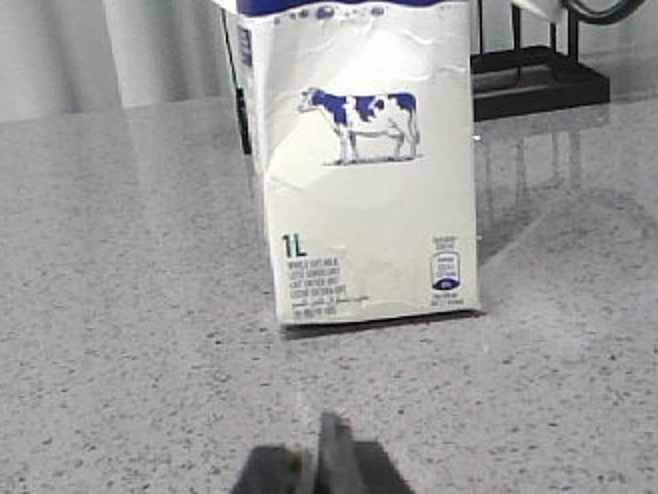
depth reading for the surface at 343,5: 31.6 cm
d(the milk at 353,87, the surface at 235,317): 10.7 cm
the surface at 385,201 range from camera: 33.5 cm
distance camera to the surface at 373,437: 28.7 cm
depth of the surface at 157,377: 33.8 cm
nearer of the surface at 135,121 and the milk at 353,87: The milk at 353,87
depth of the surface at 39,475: 28.9 cm
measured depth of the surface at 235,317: 37.9 cm
